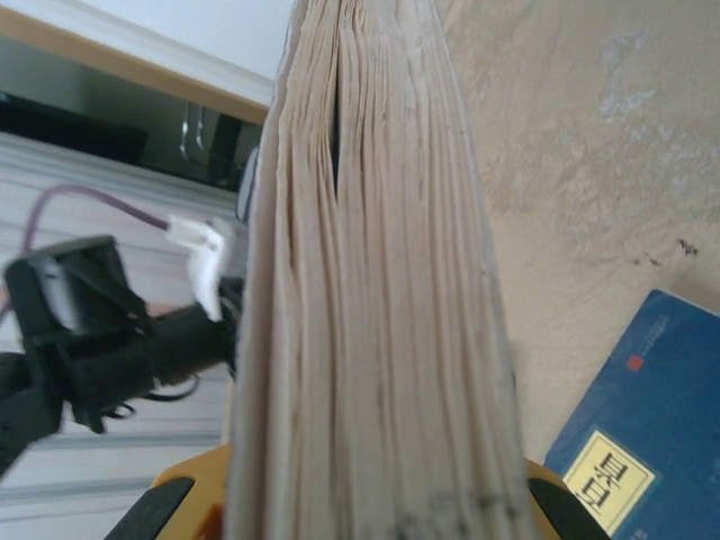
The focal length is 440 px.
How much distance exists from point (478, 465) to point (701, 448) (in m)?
0.199

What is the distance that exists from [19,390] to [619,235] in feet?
1.226

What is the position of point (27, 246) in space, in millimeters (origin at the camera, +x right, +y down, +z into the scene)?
(-564, -37, 733)

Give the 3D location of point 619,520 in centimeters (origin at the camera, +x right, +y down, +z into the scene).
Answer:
(13.0, 12.7, 22.0)

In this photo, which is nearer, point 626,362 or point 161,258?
point 626,362

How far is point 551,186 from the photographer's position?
11.66 inches

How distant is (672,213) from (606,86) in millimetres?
96

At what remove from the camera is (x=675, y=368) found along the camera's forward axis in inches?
7.99

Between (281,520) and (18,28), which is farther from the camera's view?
(18,28)

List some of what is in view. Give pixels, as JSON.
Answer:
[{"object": "held book", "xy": [371, 293]}]

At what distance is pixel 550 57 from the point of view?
31.4 centimetres

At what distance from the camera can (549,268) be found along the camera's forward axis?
0.942 ft

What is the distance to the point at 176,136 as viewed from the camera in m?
3.025

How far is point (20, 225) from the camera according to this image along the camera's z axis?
0.735 m

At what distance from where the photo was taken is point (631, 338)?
0.218m

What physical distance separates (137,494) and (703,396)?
82.6 cm

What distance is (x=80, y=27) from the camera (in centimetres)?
60.5

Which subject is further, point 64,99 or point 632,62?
point 64,99
